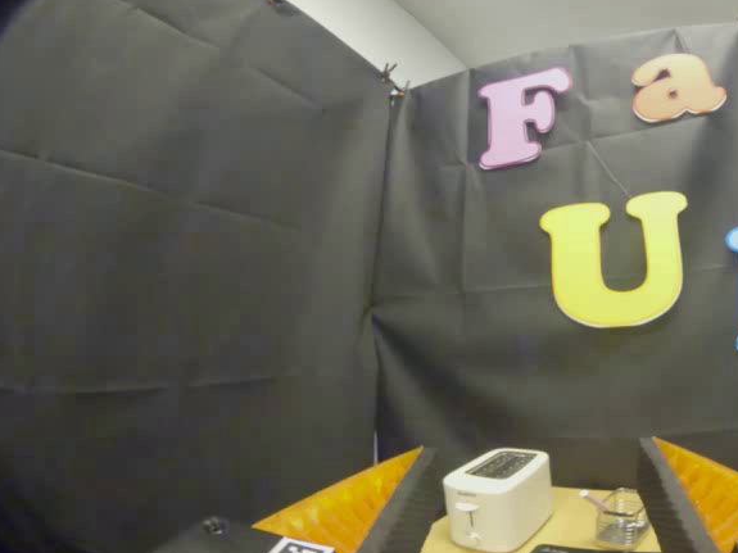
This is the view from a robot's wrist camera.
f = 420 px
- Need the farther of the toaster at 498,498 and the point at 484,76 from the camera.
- The point at 484,76, it's more distant.
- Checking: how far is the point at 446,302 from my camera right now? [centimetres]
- Estimated at 111.4 cm.
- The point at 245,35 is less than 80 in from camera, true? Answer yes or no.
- Yes.
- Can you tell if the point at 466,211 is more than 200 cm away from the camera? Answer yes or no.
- No.
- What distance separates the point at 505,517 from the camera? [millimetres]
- 554 mm, roughly.
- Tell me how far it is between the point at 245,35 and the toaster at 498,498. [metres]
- It comes to 1.344 m.
